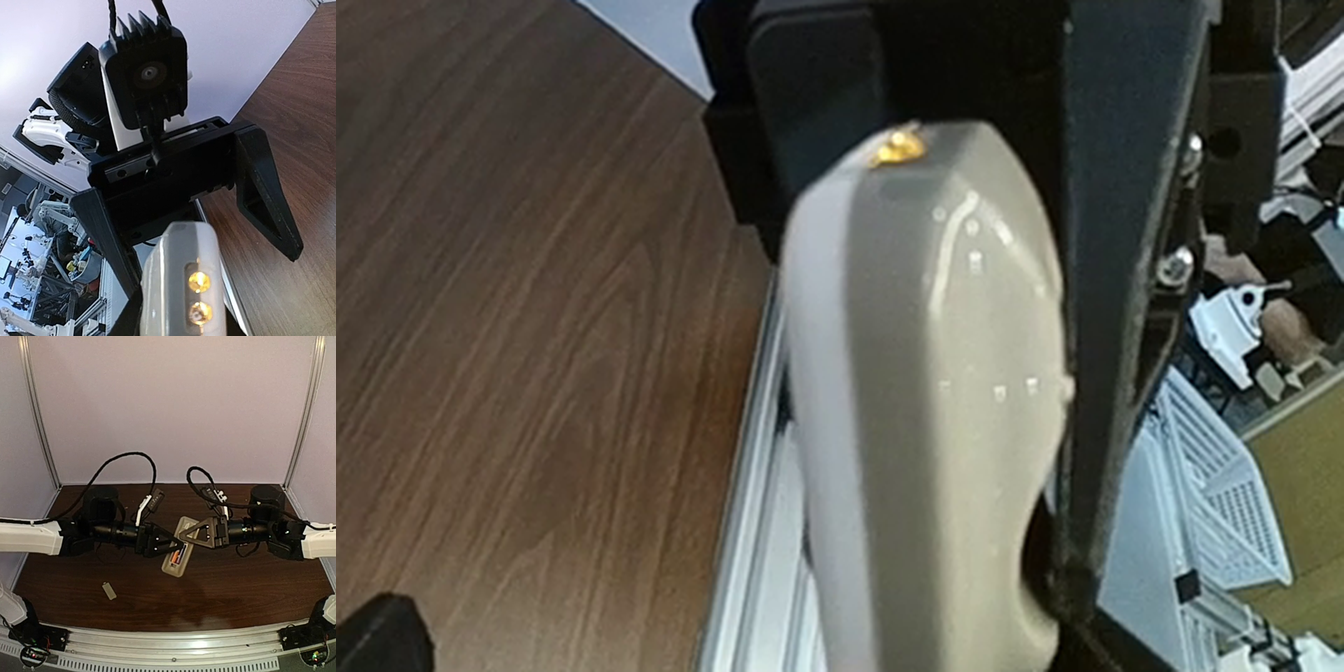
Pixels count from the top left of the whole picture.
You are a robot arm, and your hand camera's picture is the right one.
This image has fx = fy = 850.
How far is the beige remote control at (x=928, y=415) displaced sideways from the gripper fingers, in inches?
0.6 in right
